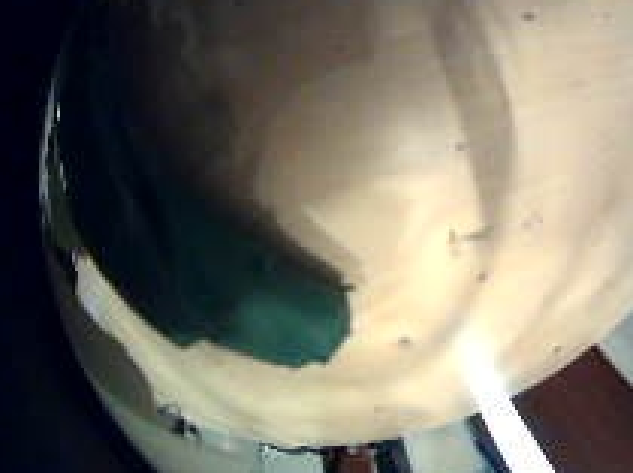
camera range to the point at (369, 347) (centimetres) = 10.6
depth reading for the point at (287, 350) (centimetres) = 6.7
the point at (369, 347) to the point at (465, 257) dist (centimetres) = 6.4
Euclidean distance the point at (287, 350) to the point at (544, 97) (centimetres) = 10.6
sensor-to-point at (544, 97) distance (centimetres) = 3.3
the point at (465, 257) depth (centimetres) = 6.9
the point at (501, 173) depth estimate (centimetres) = 4.9
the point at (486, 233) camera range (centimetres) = 6.2
